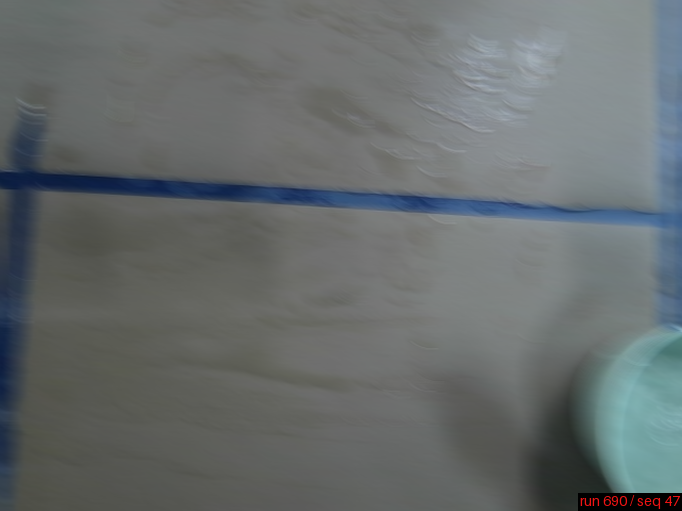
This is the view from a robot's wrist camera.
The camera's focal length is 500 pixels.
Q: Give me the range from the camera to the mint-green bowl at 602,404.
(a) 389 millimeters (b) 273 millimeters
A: (b) 273 millimeters
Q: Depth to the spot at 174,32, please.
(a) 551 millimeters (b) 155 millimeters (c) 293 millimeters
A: (c) 293 millimeters
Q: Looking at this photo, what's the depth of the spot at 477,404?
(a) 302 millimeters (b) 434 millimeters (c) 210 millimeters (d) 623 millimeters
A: (a) 302 millimeters
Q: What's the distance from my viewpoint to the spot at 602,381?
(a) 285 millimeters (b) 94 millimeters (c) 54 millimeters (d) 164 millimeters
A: (a) 285 millimeters
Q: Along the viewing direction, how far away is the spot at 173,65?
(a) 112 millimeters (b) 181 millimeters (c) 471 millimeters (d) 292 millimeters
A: (d) 292 millimeters
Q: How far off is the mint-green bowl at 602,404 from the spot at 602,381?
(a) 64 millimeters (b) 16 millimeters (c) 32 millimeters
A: (b) 16 millimeters
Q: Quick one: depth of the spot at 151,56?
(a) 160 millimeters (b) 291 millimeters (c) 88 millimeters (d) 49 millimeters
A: (b) 291 millimeters
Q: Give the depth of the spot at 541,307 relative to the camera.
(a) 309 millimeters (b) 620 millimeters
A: (a) 309 millimeters
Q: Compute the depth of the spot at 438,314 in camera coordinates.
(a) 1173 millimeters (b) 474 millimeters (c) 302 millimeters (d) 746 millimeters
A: (c) 302 millimeters
